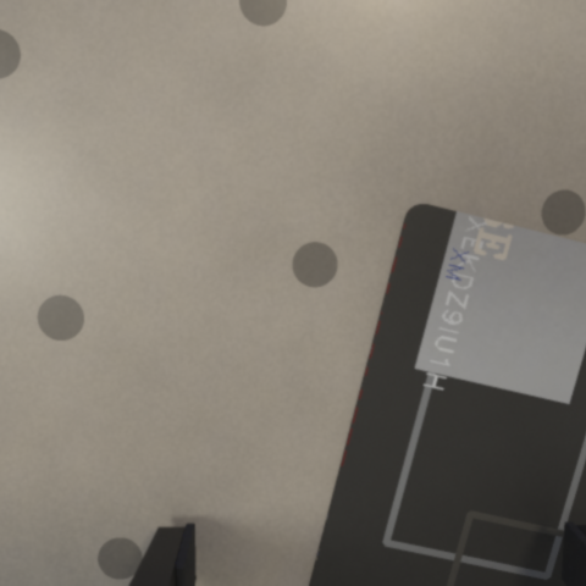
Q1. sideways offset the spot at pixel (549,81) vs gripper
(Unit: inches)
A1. right 1in

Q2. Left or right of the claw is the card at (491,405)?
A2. right

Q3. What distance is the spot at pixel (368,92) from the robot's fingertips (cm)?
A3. 8cm

